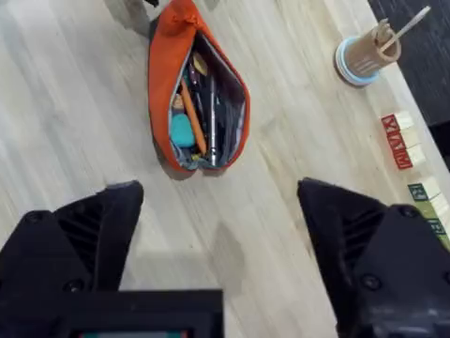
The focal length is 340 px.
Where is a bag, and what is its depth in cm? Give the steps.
Pixel: (198, 89)
Endpoints: (148, 85), (244, 85)
Apparent size = 244 - 148 = 96 px
Actual size: about 11.8 cm
Distance = focal length * actual size / apparent size = 340 * 11.8 / 96 = 41.8 cm
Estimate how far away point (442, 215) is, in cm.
54.1
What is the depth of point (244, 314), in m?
0.456
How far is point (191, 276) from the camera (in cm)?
44.4
